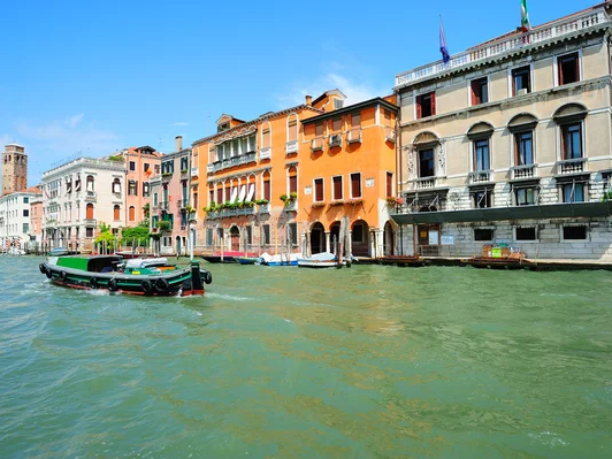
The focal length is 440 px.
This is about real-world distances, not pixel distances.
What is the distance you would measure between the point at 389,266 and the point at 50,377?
18079 millimetres

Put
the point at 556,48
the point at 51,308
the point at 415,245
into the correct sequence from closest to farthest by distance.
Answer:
the point at 51,308, the point at 556,48, the point at 415,245

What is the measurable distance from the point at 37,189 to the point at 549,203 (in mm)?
69542

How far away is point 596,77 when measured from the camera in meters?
18.3

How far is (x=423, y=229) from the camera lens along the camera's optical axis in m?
23.9

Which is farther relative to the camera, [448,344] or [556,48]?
[556,48]

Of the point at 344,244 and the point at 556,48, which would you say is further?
the point at 344,244

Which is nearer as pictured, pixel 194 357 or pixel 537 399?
pixel 537 399

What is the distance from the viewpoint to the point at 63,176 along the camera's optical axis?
51981mm

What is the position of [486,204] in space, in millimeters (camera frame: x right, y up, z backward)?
(8702, 1224, -21477)

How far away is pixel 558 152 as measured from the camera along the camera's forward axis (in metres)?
19.2

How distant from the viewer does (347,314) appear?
9459 mm

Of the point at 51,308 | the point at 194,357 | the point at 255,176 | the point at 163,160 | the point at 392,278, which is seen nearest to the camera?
the point at 194,357

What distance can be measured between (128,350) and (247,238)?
2586 centimetres

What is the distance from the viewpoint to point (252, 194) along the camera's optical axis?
3210 centimetres

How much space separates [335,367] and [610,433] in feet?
9.76

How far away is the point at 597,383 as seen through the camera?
5.03 meters

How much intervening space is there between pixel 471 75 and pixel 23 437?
2327 cm

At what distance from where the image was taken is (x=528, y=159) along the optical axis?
20.3m

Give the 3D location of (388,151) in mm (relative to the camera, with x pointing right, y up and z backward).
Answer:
(4635, 4408, -25050)

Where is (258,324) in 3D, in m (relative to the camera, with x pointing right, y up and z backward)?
(-0.91, -1.82, -8.49)

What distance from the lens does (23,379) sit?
19.3ft

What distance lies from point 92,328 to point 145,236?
117ft
